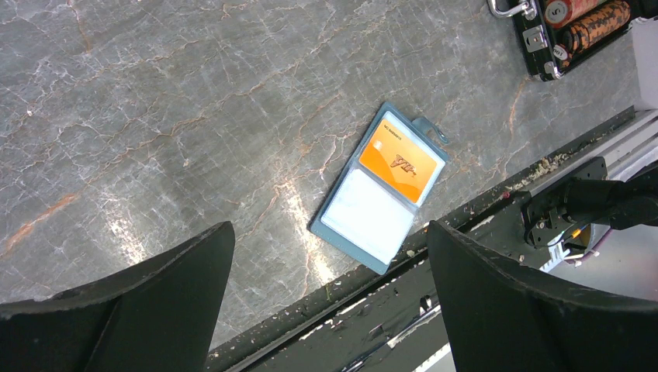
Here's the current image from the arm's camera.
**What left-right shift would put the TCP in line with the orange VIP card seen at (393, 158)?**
Right by 65 mm.

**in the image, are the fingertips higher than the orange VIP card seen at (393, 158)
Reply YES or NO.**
NO.

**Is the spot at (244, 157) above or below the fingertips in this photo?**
Above.

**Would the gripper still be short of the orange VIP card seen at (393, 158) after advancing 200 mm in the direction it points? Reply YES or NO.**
NO.

